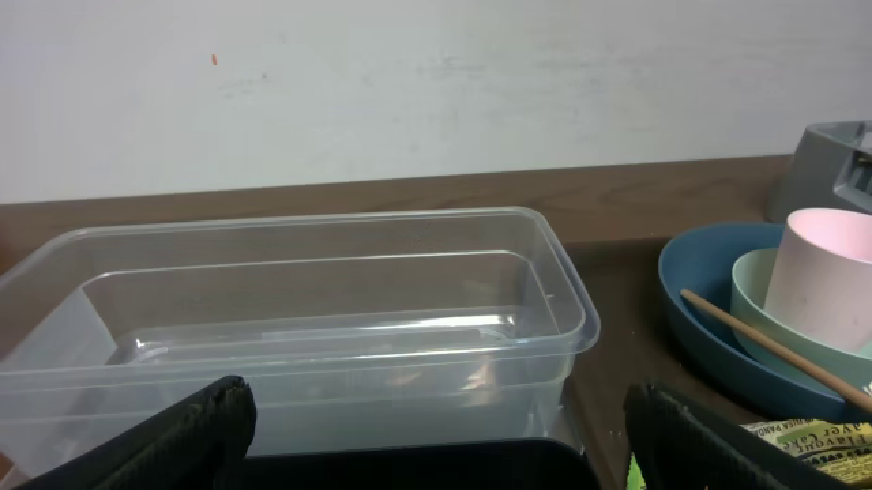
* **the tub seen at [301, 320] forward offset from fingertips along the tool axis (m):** 0.215
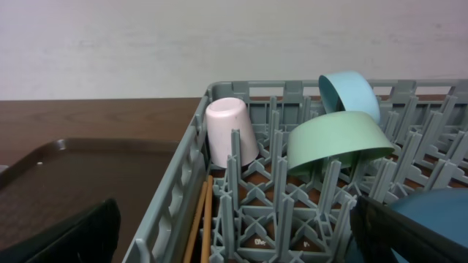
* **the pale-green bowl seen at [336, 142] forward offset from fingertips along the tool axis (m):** 0.137
